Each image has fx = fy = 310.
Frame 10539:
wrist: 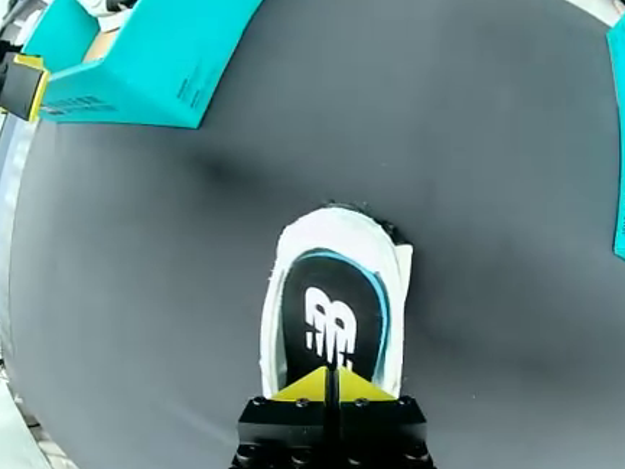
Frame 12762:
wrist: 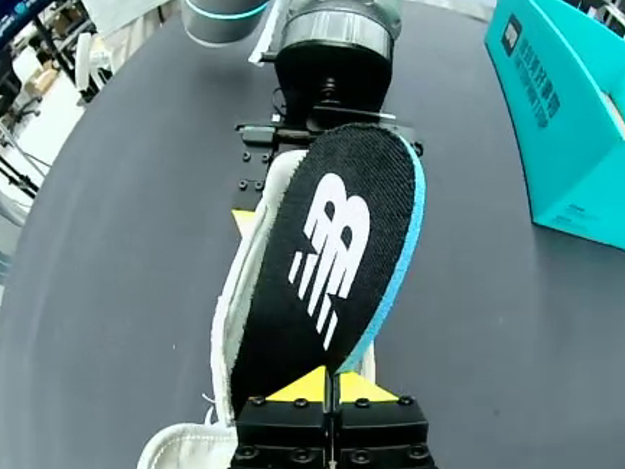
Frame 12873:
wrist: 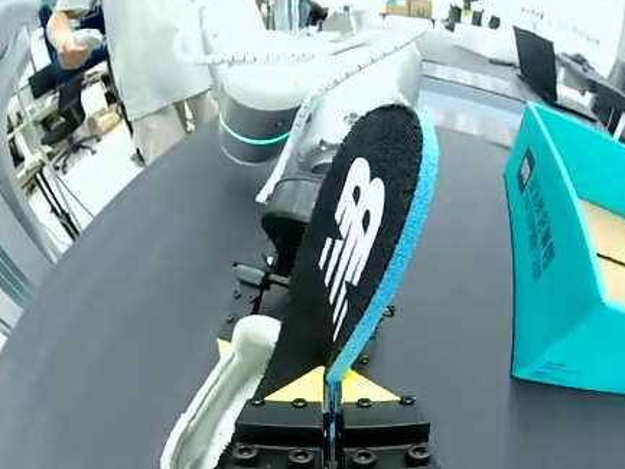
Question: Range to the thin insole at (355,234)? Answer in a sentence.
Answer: The camera sees the thin insole at (355,234) at a depth of 0.100 meters.

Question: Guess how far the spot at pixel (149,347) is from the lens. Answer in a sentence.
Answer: The spot at pixel (149,347) lies at roughly 0.280 meters from the camera.

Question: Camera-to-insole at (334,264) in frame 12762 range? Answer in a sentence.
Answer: The insole at (334,264) in frame 12762 is at a depth of 0.104 meters.

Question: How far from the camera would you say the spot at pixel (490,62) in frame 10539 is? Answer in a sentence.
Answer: The distance from the camera to the spot at pixel (490,62) in frame 10539 comes out to 0.220 meters.

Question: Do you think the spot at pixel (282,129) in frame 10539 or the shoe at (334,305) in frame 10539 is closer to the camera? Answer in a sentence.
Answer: When the spot at pixel (282,129) in frame 10539 and the shoe at (334,305) in frame 10539 are compared by distance to the camera, the closer is the shoe at (334,305) in frame 10539.

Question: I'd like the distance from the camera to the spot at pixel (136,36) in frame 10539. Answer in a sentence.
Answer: The distance between the lens and the spot at pixel (136,36) in frame 10539 is 0.159 meters.

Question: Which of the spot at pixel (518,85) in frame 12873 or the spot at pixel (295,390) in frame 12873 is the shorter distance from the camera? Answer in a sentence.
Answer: Between the spot at pixel (518,85) in frame 12873 and the spot at pixel (295,390) in frame 12873, the one more in the foreground is the spot at pixel (295,390) in frame 12873.

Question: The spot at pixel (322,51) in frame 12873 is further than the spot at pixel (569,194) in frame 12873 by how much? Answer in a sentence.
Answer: The spot at pixel (322,51) in frame 12873 sits deeper in the scene than the spot at pixel (569,194) in frame 12873, by 0.072 meters.

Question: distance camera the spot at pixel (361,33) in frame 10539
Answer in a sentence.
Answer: The camera is separated from the spot at pixel (361,33) in frame 10539 by 0.249 meters.

